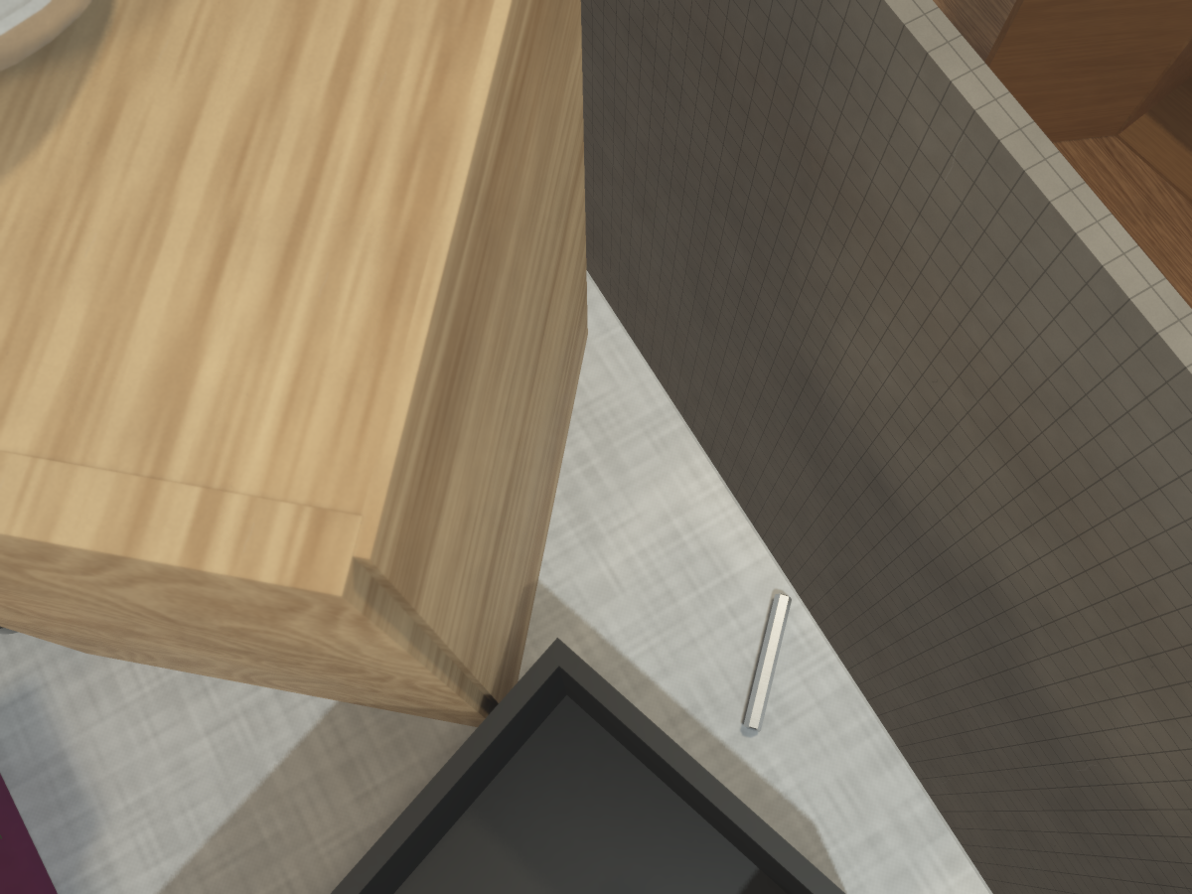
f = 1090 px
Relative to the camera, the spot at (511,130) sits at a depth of 28.8cm.
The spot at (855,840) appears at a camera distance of 54.6cm.
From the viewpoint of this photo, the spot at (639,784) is 55.2cm away.
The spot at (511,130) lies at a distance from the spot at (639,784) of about 36.9cm.
